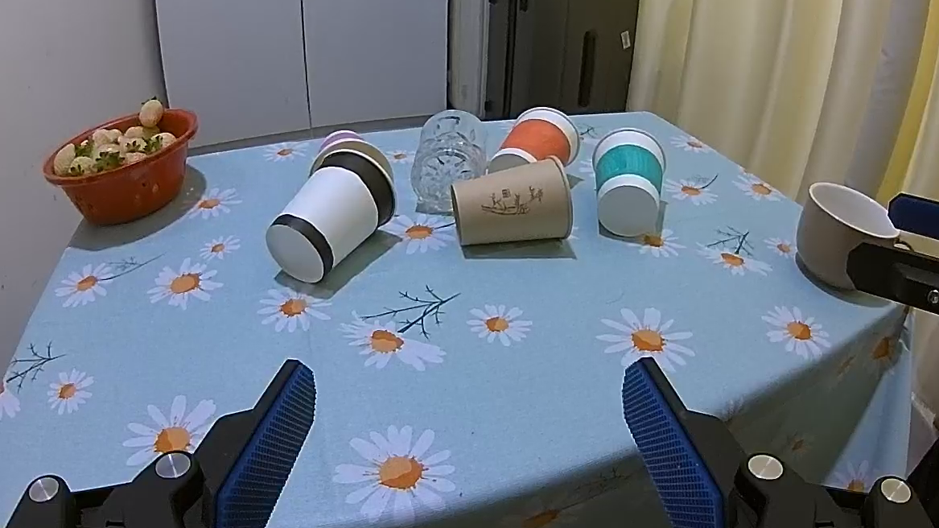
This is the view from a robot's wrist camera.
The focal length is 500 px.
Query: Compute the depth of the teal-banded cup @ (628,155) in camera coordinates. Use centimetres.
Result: 42.9 centimetres.
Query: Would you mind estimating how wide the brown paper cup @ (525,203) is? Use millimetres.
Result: 56 millimetres.
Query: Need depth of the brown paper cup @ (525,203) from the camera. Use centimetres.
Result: 38.0 centimetres.
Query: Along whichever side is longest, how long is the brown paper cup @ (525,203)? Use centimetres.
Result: 9.1 centimetres.
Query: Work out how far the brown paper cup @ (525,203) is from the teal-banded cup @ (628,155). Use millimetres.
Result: 121 millimetres.
